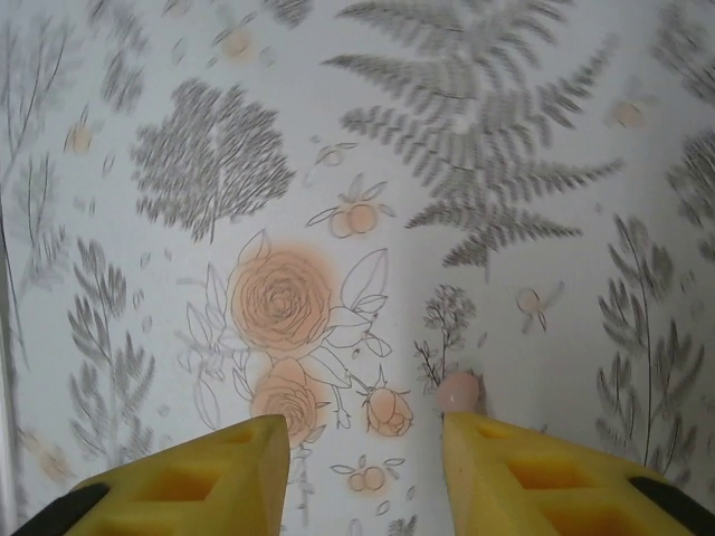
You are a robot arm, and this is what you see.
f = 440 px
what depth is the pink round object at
about 6.2 inches
